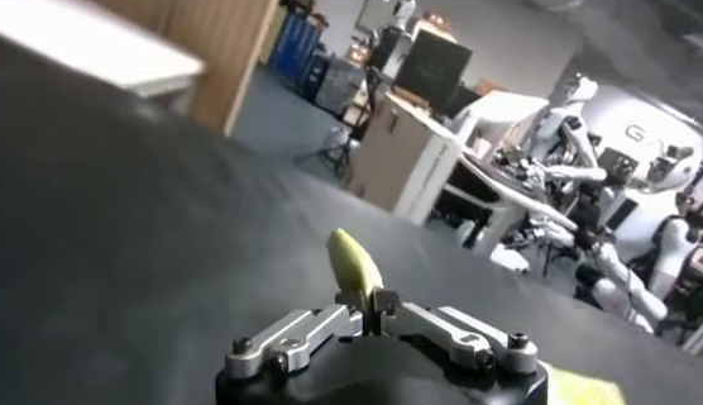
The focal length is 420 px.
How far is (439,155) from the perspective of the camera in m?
1.234

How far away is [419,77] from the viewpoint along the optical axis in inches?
85.88

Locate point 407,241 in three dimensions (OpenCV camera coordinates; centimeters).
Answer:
(6.4, 4.3, 47.0)

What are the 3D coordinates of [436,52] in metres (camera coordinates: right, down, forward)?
(0.443, -0.776, 2.142)

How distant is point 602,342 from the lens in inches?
22.51

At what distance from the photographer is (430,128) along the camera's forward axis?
1.209m

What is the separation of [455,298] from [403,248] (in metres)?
0.073

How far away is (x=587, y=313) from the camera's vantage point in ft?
2.165

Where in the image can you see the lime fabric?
(353, 265)

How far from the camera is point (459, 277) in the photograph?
46.0 cm

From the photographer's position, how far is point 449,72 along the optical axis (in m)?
2.120

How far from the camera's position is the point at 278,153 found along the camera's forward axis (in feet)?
9.241
